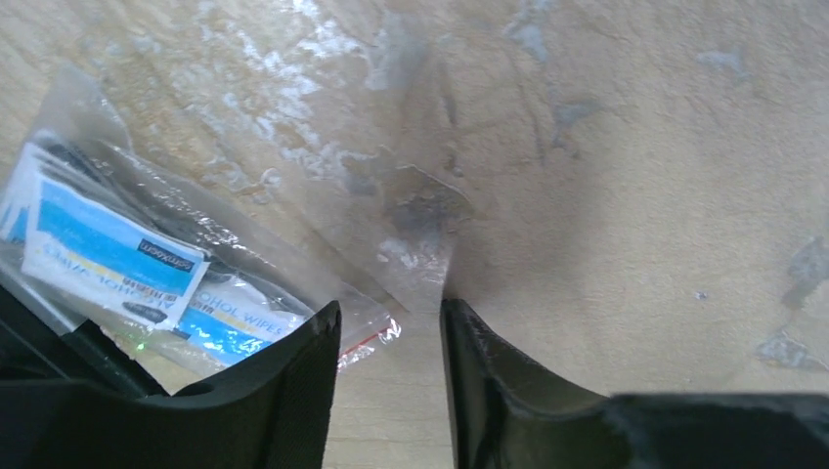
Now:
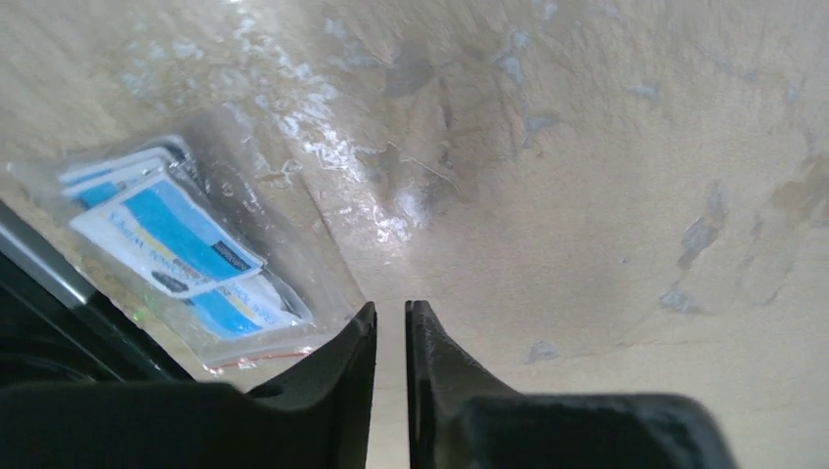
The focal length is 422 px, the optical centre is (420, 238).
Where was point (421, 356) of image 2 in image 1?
on the gripper
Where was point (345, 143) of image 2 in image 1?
[329, 147]
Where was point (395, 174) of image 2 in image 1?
[392, 185]
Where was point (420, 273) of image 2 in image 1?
[432, 307]
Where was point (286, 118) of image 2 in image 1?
[260, 120]
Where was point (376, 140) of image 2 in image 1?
[366, 143]
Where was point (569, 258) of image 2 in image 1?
[624, 291]
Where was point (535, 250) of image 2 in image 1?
[577, 280]
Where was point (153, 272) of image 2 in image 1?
[124, 303]
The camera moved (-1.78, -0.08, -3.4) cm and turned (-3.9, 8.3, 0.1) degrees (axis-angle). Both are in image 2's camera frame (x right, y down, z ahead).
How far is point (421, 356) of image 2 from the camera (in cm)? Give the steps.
Same point in image 1: it moves with the camera, so can't triangulate
Estimated depth: about 9.4 cm
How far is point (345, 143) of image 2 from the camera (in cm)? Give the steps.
Same point in image 1: (329, 147)
Lens distortion: small
With the camera's turn undone = (329, 147) rotated by (3.9, -8.3, -0.1) degrees = (260, 112)
Disparity in x = 260 - 345 = -85 px
Pixels from centre = 260 - 420 = -160 px
Depth = (focal length * move right - pixels from centre * move ahead) / disparity = (422 * (-1.78) - (-160) * (-3.4)) / (-85) = (-751.16 - 544) / (-85) = -1295.16 / (-85) = 15.2 cm
